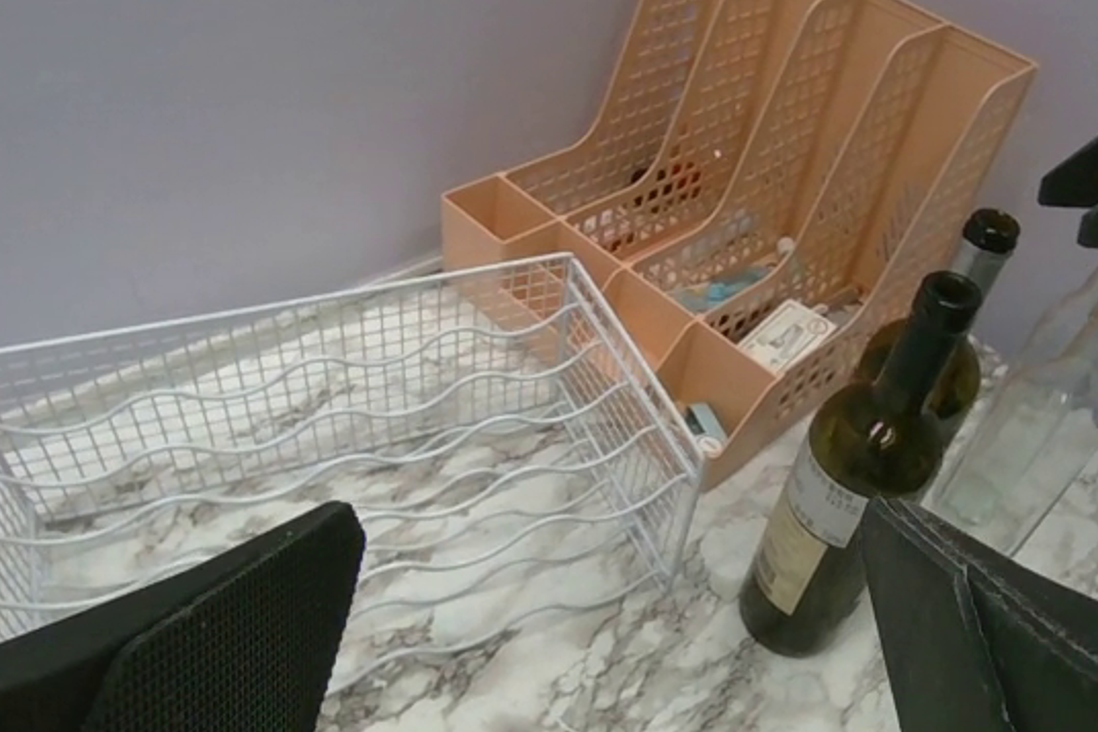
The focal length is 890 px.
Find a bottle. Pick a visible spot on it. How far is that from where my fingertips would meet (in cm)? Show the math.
Where the fingertips would meet: at (609, 521), depth ≈ 14.9 cm
Bottle: at (871, 450), depth ≈ 46.6 cm
Forward = object depth - fingertip depth = 46.6 - 14.9 = 31.7 cm
Right of the fingertips ≈ 12.2 cm
Down from the fingertips ≈ 0.3 cm
Total distance = √(forward² + right² + down²) = √(31.7² + 12.2² + 0.3²) = 34.0 cm
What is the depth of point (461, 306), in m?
0.79
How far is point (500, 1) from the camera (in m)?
0.71
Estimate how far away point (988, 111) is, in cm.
65.9
